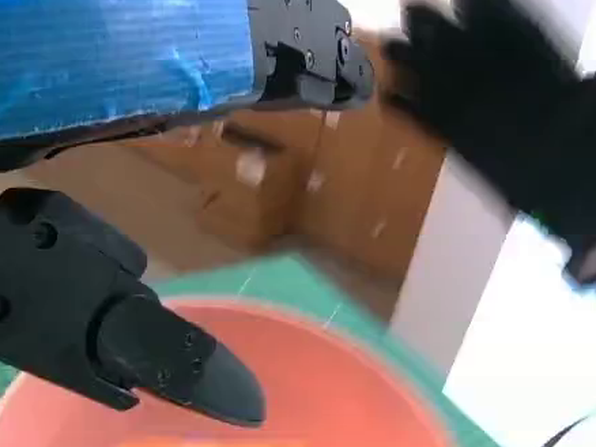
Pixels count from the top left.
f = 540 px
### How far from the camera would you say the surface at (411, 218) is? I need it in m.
It's 1.940 m away.

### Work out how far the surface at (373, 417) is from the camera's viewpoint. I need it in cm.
Roughly 28.7 cm.

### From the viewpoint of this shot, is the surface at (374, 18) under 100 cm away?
no

